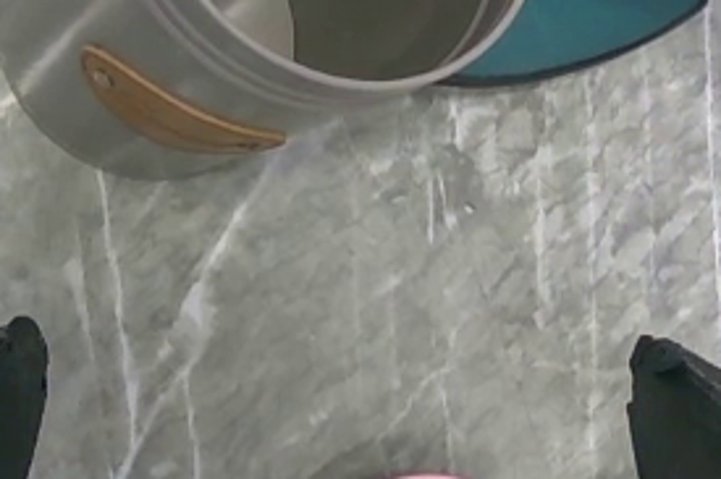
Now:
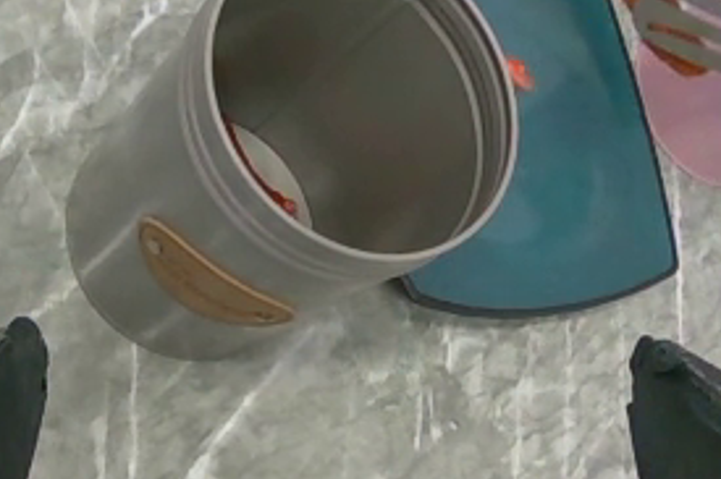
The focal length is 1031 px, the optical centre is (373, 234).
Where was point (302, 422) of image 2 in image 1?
[302, 230]
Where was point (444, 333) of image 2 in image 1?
[450, 107]
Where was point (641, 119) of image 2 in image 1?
out of view
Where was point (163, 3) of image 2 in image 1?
out of view
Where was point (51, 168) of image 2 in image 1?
out of view
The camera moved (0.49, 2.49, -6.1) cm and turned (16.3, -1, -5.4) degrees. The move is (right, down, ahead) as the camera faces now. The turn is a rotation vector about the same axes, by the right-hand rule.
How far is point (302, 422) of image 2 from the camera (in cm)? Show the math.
In image 1: (302, 230)
Lens distortion: small
Corrected for the turn = (302, 230) rotated by (-16.3, 1, 5.4) degrees = (304, 524)
Disparity in y = 524 - 422 = 102 px
Pixels from centre = 524 - 234 = 290 px
Depth = (focal length × move down - pixels from centre × move ahead) / disparity = (1031 × 2.49 - 290 × (-6.1)) / 102 = (2567.19 - (-1769)) / 102 = 4336.19 / 102 = 42.5 cm
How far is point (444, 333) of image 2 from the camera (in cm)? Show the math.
In image 1: (450, 107)
Lens distortion: small
Corrected for the turn = (450, 107) rotated by (-16.3, 1, 5.4) degrees = (467, 411)
Disparity in y = 411 - 333 = 78 px
Pixels from centre = 411 - 234 = 177 px
Depth = (focal length × move down - pixels from centre × move ahead) / disparity = (1031 × 2.49 - 177 × (-6.1)) / 78 = (2567.19 - (-1079.7)) / 78 = 3646.89 / 78 = 46.8 cm
